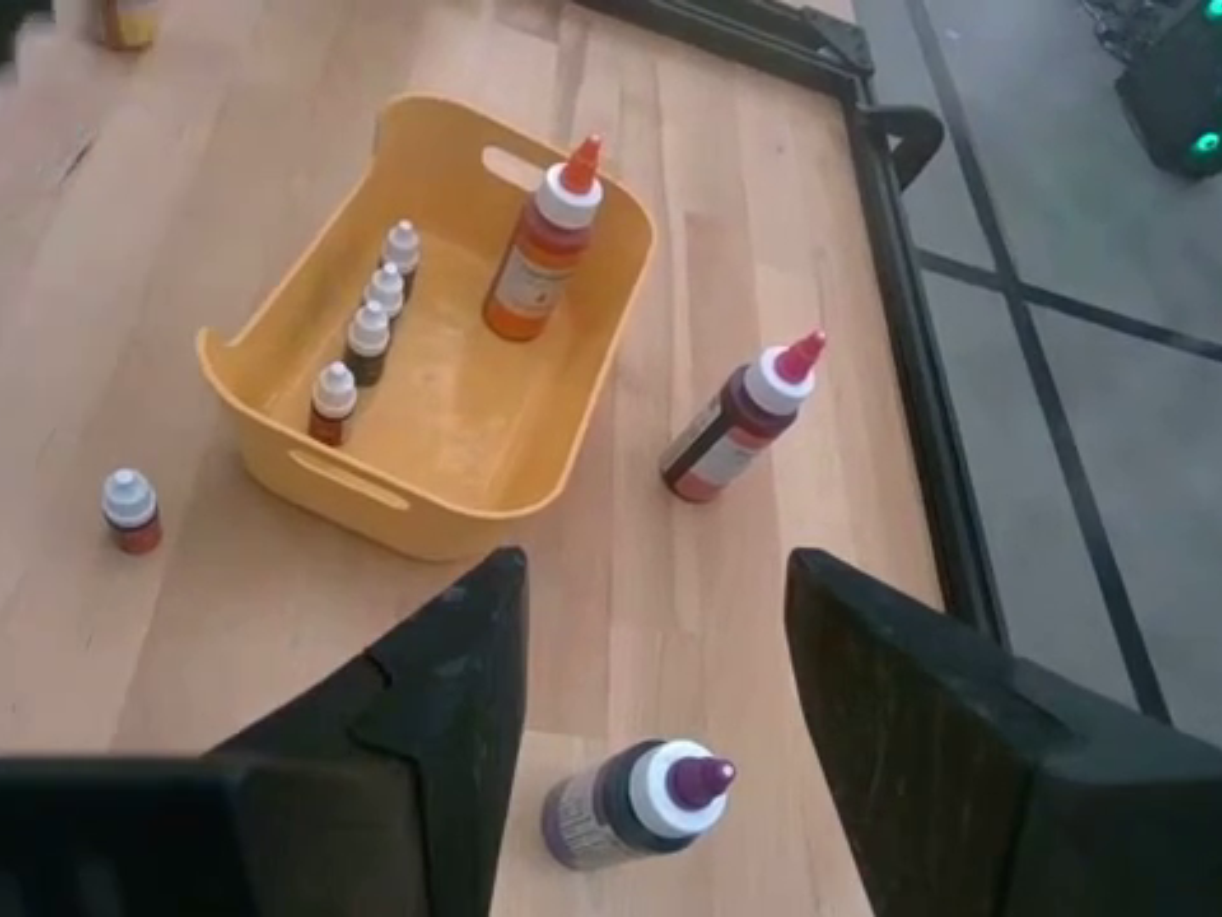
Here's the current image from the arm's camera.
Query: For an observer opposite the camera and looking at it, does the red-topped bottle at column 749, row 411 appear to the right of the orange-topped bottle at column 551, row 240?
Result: no
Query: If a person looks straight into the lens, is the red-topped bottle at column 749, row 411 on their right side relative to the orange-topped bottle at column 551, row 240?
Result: no
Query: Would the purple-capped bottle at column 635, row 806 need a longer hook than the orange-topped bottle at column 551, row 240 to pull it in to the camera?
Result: no
